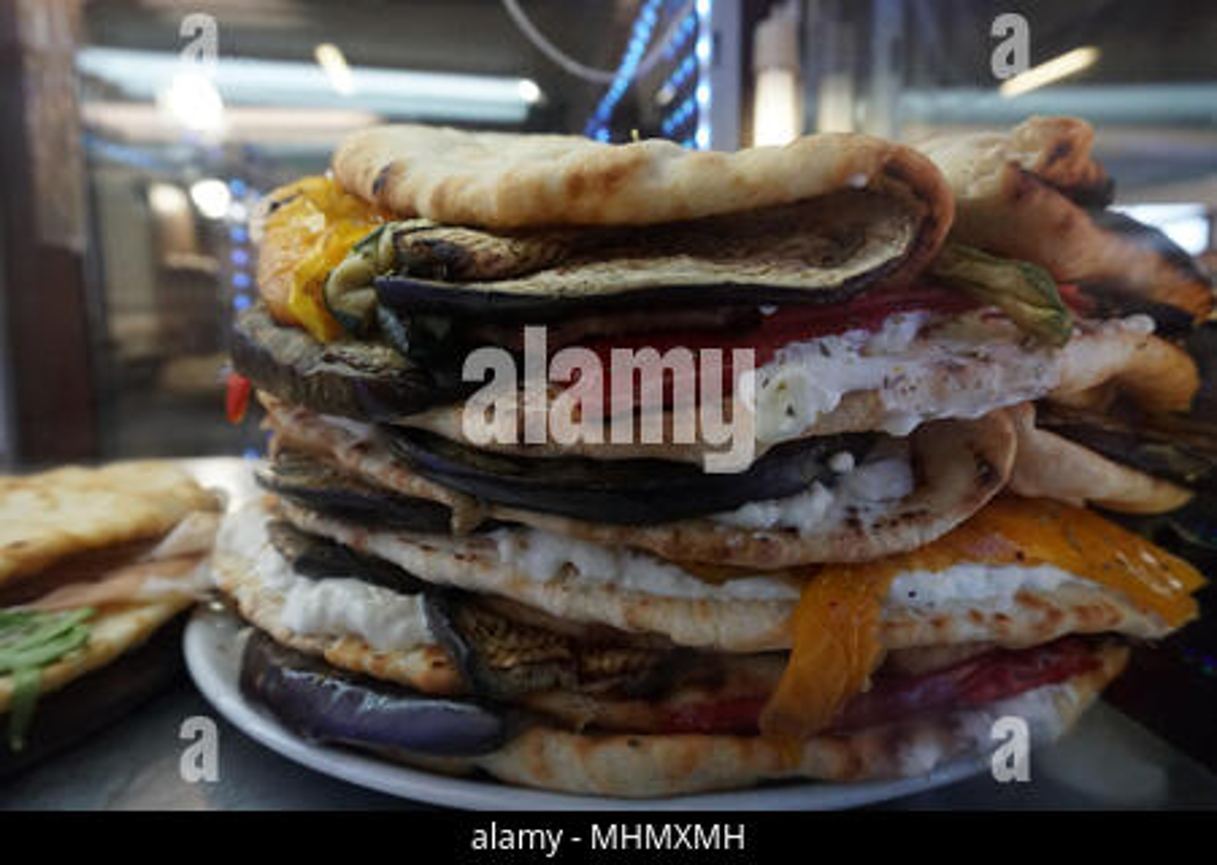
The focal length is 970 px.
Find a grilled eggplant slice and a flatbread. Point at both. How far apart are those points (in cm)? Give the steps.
Grilled eggplant slice: pixel (653, 260), depth ≈ 22.7 cm
Flatbread: pixel (734, 609), depth ≈ 23.6 cm
Gap across the image ≈ 8.6 cm
Depth gap = 23.6 − 22.7 = 0.9 cm
Straight-line distance = √(gap across the image² + depth gap²) = √(8.6² + 0.9²) = 8.6 cm
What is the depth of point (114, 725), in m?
0.279
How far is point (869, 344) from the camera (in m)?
0.237
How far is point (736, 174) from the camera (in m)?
0.217
